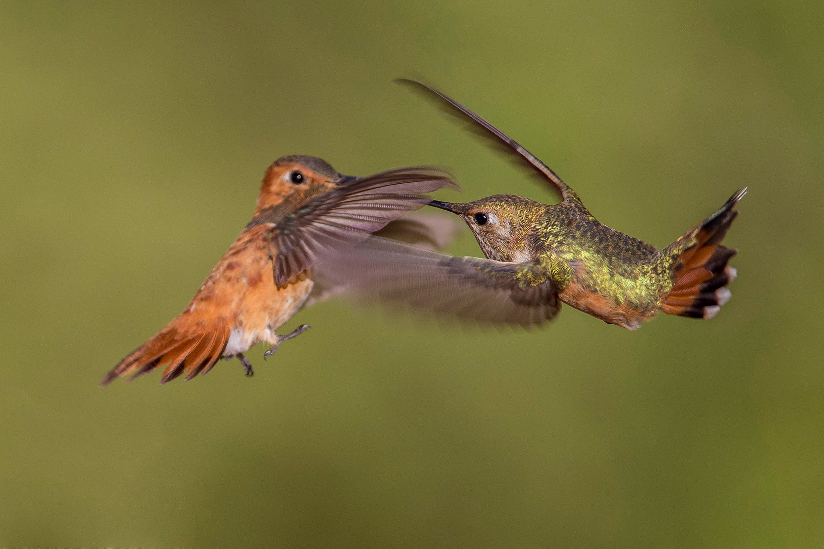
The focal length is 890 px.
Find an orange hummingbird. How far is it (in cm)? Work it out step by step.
Pixel: (283, 261)
Endpoints: (103, 384), (429, 167)
Size in pixels = sqrt((429 - 103)**2 + (384 - 167)**2) = 392 px
True size ~ 8.8 cm
Distance from the camera = focal length * true size / size in pixels = 890 * 8.8 / 392 = 20.0 cm
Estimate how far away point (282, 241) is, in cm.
19.1
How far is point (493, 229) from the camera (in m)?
0.18
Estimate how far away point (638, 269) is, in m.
0.18
